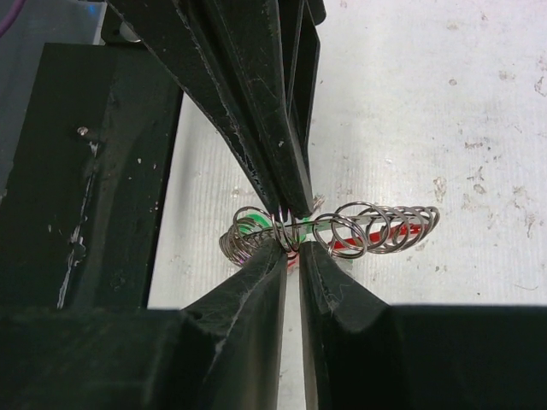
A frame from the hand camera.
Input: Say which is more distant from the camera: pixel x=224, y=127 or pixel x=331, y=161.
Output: pixel x=331, y=161
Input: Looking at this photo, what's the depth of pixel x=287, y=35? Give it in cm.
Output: 13.2 cm
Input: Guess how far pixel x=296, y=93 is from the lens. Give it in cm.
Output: 15.0 cm
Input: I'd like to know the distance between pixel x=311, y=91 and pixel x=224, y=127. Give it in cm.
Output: 5.1 cm
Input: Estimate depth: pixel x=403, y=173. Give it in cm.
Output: 30.3 cm
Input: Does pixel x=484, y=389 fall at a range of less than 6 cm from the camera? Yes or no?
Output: yes
